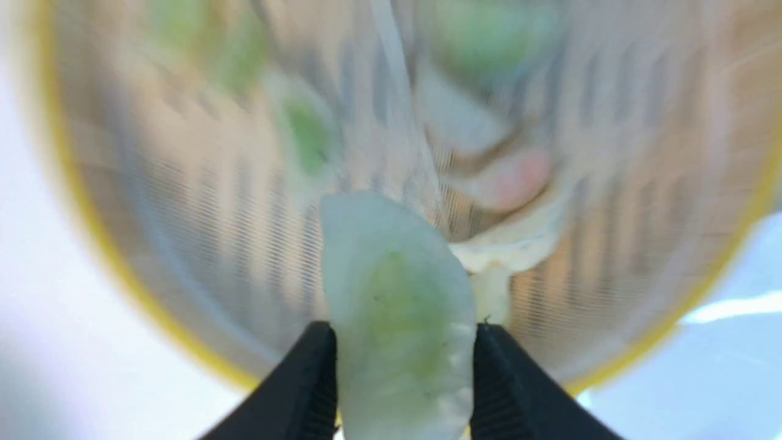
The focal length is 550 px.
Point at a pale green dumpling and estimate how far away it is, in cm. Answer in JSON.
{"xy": [400, 300], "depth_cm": 11.5}
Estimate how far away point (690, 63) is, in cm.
23.7
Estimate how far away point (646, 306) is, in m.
0.231
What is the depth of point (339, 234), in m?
0.122
